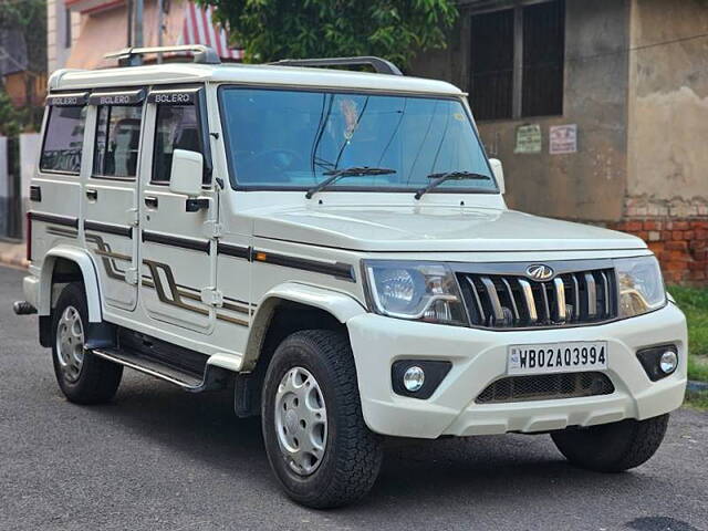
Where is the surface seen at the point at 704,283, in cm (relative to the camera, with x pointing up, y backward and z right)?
(-21, -1459, 400)

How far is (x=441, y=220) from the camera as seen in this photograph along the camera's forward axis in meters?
6.20

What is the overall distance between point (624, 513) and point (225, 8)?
10.7 metres

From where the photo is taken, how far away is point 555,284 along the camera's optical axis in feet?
18.6

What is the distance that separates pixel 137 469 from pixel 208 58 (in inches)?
94.3

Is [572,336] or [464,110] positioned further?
[464,110]

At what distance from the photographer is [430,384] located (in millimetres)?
5387

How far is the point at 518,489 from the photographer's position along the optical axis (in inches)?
243

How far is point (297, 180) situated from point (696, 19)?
9.14 metres

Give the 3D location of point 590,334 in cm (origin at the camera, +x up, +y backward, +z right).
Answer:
(-31, -564, 104)

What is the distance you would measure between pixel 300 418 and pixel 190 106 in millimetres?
2043

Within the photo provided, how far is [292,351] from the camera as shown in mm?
5789

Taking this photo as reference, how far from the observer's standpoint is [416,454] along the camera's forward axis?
6930 millimetres

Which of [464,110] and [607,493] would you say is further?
[464,110]

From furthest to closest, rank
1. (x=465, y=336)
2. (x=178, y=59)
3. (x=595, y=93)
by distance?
1. (x=178, y=59)
2. (x=595, y=93)
3. (x=465, y=336)

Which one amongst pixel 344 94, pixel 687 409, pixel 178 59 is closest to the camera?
pixel 344 94

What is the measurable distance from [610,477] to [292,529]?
1.87 metres

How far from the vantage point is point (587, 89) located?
14.5m

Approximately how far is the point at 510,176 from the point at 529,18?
1926mm

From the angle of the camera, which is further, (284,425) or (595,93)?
(595,93)

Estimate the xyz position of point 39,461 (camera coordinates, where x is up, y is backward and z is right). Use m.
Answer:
(-1.01, -6.59, -1.63)

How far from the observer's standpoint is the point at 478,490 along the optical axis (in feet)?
20.2

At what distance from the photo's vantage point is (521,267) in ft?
18.4
